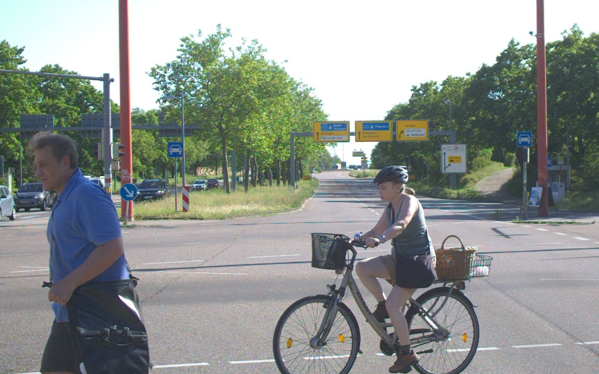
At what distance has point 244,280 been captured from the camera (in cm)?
1954

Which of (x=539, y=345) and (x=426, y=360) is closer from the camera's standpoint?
(x=426, y=360)

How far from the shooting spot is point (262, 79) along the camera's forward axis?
262 feet

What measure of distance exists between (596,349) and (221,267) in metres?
11.0

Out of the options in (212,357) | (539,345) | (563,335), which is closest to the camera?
(212,357)

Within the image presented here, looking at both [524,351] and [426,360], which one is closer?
[426,360]

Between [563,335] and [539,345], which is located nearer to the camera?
[539,345]

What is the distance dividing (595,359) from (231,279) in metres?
9.12

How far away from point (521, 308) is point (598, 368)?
4877 millimetres

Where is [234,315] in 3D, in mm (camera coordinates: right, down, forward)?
(-735, 1457, 14670)

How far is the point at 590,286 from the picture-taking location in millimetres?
18775

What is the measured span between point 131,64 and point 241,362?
3770 centimetres

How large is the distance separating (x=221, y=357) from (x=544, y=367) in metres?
2.81

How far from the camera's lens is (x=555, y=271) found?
21.2m

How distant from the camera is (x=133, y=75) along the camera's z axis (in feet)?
158

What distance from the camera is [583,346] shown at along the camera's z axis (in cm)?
1221

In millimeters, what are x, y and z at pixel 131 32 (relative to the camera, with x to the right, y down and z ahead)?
(-6254, -5726, 48031)

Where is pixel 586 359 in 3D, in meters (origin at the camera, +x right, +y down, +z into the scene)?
(2.54, 1.52, 11.39)

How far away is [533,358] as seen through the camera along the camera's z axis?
37.3 ft

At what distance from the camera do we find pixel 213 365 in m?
10.9

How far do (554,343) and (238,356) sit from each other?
10.4 ft

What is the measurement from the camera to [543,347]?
1220 cm

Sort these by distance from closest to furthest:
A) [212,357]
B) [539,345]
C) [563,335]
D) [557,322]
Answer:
[212,357]
[539,345]
[563,335]
[557,322]
